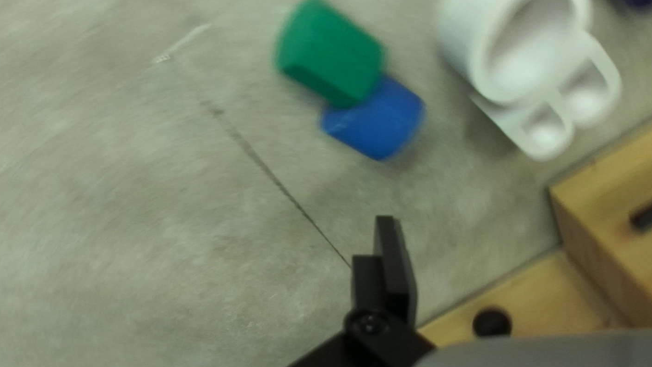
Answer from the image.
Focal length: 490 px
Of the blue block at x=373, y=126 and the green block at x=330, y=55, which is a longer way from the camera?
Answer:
the blue block
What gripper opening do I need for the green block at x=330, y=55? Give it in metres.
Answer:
~0.036 metres
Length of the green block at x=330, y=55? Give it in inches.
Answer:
~2.1 inches
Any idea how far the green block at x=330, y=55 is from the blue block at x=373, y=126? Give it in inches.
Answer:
~2.0 inches
